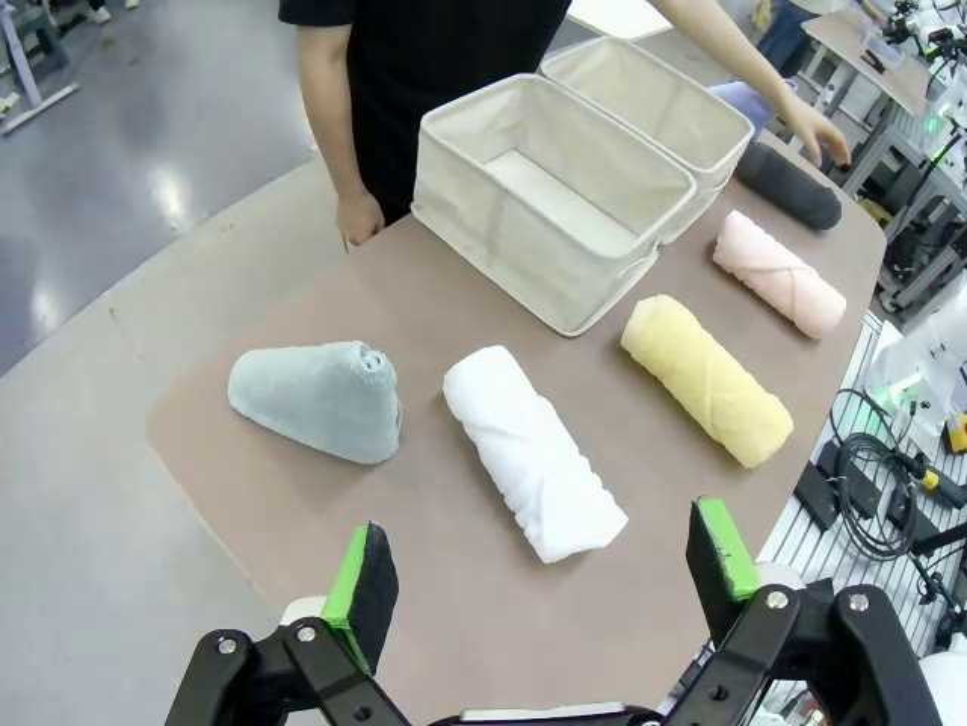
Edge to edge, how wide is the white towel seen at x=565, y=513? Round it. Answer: 8 cm
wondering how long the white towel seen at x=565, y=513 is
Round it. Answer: 21 cm
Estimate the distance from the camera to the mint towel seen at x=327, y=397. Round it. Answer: 41 cm
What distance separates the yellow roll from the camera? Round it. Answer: 54 cm
